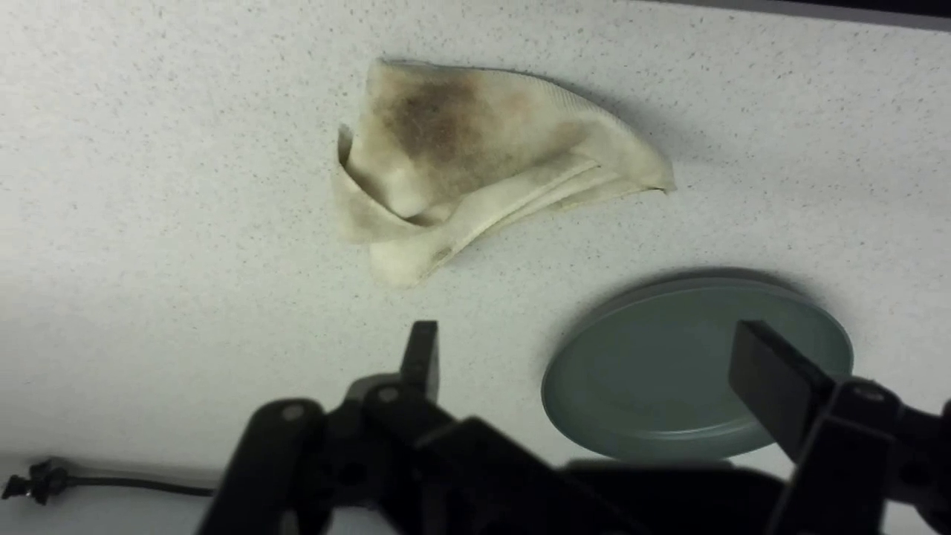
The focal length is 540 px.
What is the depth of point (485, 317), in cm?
47.1
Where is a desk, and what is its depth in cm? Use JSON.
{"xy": [186, 297], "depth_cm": 47.3}
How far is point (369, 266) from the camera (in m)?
0.436
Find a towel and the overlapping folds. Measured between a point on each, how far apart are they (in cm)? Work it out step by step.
Towel: at (475, 141), depth ≈ 32.9 cm
Overlapping folds: at (513, 195), depth ≈ 36.2 cm
Difference across the image ≈ 3.7 cm
Depth difference = 36.2 − 32.9 = 3.3 cm
Distance = √(difference across the image² + depth difference²) = √(3.7² + 3.3²) = 5.0 cm
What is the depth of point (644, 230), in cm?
39.7
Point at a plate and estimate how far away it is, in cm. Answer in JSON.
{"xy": [654, 371], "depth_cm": 49.0}
